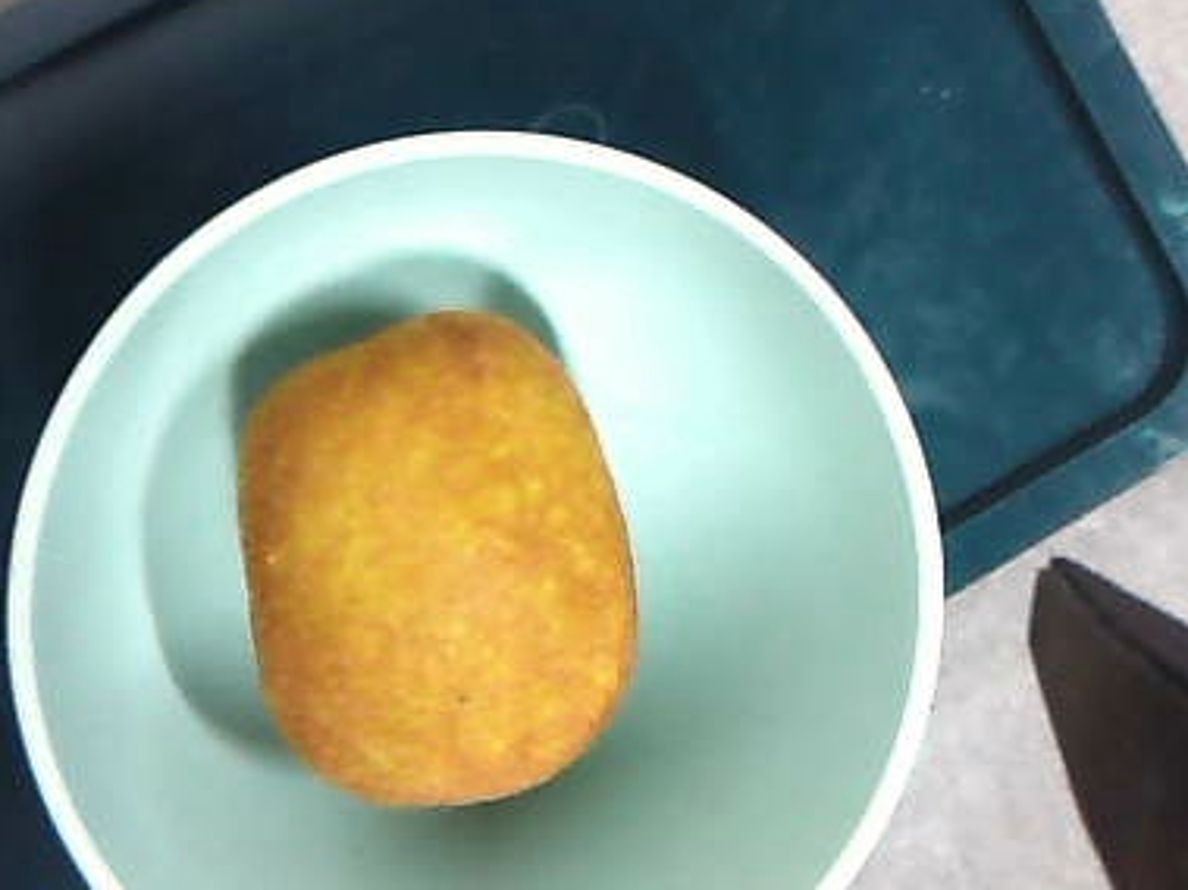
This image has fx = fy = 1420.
> Does a 0.04 meters opening suffice to grasp the dull orange-brown fruit seen at (434, 562) across its width?
No.
> Looking at this photo, what's the depth of the dull orange-brown fruit seen at (434, 562) (m)? Just the number.
0.196
